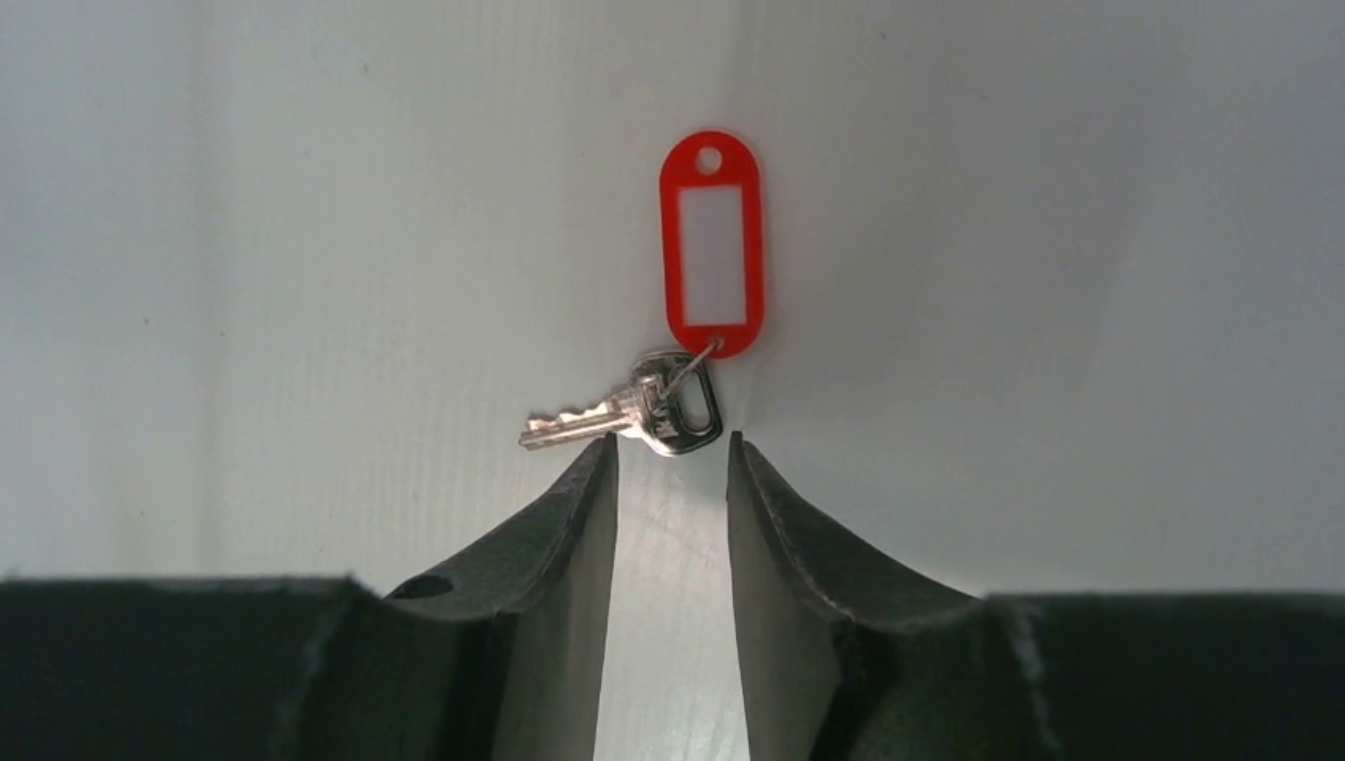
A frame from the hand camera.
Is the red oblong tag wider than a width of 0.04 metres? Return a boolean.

False

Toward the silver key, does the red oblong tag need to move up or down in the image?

down

